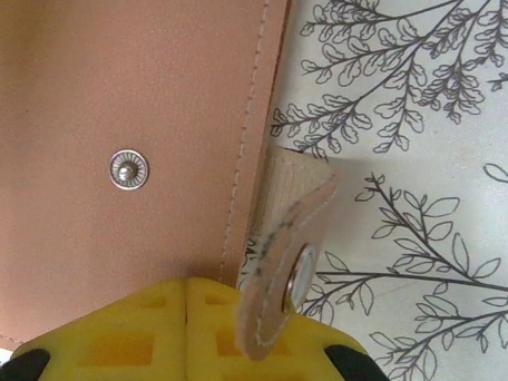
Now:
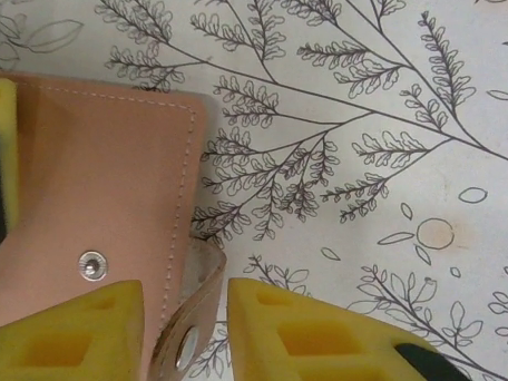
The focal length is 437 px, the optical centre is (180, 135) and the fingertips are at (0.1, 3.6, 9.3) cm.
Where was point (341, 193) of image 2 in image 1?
out of view
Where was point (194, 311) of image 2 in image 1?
[309, 221]
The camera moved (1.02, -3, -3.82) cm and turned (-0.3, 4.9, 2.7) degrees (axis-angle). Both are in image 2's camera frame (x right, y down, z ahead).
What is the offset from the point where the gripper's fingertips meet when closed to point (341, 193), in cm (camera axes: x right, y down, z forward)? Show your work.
In image 1: out of view, so can't triangulate
Depth ≈ 12.1 cm
Right of the camera = (x - centre x) * depth / focal length = (341 - 180) * 12.1 / 437 = 4.5 cm
Down from the camera = (y - centre y) * depth / focal length = (193 - 135) * 12.1 / 437 = 1.6 cm
Offset = (right, down, depth) - fingertips = (4.5, 1.6, 12.1) - (0.1, 3.6, 9.3) = (4.4, -2.0, 2.8) cm
Between the fingers? no
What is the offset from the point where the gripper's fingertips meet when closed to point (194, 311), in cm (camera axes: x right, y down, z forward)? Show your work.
In image 1: (309, 221)
Lens distortion: small
Corrected for the turn = (309, 221) rotated by (0.3, -4.9, -2.7) degrees = (273, 212)
Parallax in y = 212 - 311 = -99 px
Pixels from centre = 212 - 135 = 77 px
Depth = (focal length * move down - pixels from centre * move ahead) / parallax = (437 * (-3) - 77 * (-3.82)) / (-99) = (-1311 - (-294.14)) / (-99) = -1016.86 / (-99) = 10.3 cm
Right of the camera = (x - centre x) * depth / focal length = (194 - 180) * 10.3 / 437 = 0.3 cm
Down from the camera = (y - centre y) * depth / focal length = (311 - 135) * 10.3 / 437 = 4.1 cm
Offset = (right, down, depth) - fingertips = (0.3, 4.1, 10.3) - (0.1, 3.6, 9.3) = (0.2, 0.5, 1.0) cm
Between the fingers? maybe
